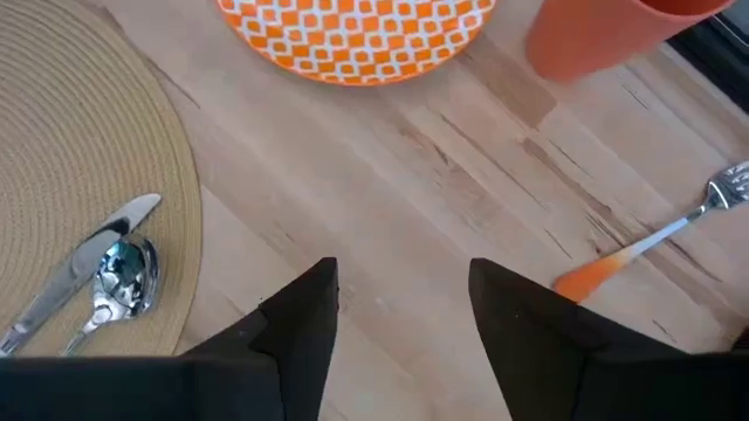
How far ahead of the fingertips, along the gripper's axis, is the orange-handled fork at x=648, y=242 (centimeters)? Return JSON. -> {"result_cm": 15.2}
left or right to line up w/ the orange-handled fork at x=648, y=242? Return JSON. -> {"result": "right"}
